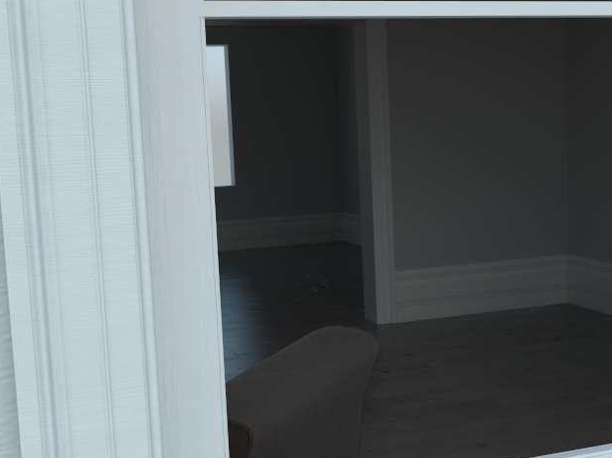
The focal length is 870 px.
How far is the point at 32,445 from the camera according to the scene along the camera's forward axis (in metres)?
0.79

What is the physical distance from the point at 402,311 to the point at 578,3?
197 inches

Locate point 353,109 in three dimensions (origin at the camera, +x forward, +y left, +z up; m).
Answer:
(10.33, -0.56, 1.41)

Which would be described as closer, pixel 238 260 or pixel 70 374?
pixel 70 374

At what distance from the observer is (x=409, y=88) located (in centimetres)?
598

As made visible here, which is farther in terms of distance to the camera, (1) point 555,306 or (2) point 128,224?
(1) point 555,306

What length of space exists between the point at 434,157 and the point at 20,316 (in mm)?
5463

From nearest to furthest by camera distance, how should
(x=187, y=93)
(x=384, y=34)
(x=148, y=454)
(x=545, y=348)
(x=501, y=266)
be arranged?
1. (x=148, y=454)
2. (x=187, y=93)
3. (x=545, y=348)
4. (x=384, y=34)
5. (x=501, y=266)

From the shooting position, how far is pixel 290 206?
1068cm

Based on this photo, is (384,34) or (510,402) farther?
(384,34)

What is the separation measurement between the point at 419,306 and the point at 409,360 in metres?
1.11

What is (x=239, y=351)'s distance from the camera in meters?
5.44

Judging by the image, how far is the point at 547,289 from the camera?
6.42 m

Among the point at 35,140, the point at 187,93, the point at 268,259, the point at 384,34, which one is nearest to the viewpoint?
the point at 35,140

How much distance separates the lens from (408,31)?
5.94 meters

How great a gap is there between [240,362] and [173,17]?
4317 mm

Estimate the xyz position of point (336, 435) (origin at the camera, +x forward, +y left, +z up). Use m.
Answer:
(2.19, -0.08, -0.52)

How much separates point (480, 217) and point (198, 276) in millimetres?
5414

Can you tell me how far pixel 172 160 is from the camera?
98 centimetres

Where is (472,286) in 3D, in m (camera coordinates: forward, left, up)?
(6.22, -1.18, -0.41)

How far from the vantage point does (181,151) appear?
985 mm

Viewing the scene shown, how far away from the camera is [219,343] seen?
102 cm

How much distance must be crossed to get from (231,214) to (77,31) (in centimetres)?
968
